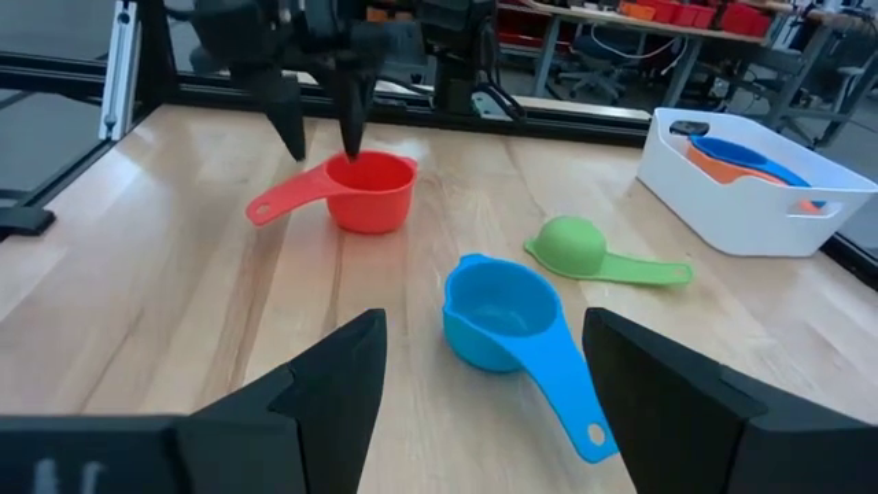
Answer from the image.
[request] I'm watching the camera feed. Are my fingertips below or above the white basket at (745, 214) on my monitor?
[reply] below
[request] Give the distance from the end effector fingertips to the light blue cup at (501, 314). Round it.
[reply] 19 centimetres
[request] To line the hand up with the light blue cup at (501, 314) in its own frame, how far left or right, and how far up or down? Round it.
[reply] right: 3 centimetres, down: 9 centimetres
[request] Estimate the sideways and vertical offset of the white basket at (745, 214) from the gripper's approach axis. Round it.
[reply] right: 26 centimetres, down: 5 centimetres
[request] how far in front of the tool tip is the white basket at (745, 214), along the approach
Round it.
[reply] 29 centimetres
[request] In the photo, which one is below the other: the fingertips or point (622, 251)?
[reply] the fingertips
